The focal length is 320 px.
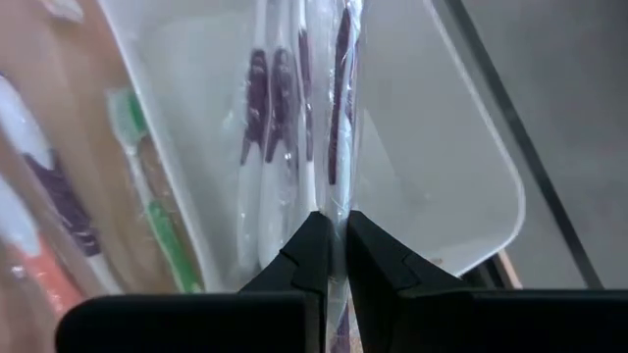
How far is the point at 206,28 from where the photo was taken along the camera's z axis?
202 mm

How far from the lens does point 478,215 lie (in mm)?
147

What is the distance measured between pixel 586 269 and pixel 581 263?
3.2cm

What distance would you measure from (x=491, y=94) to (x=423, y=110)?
1.44 metres

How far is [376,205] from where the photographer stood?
0.20 metres

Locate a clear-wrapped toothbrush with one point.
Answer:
(339, 89)

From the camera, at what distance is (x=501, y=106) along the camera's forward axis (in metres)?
1.38

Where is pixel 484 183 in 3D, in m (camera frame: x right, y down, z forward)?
(0.080, 0.005, 0.147)

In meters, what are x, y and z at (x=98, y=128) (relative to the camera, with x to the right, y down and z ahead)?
(-0.119, -0.025, 0.176)

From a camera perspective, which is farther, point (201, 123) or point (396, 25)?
point (201, 123)

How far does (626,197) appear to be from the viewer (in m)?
1.45

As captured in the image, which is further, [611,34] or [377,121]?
[611,34]

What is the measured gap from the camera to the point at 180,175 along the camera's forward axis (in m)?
0.18

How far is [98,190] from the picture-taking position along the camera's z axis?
6.66 inches

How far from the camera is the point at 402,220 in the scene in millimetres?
203

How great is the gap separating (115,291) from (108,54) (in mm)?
134

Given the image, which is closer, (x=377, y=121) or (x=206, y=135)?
(x=206, y=135)

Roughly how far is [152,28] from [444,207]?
0.20 meters
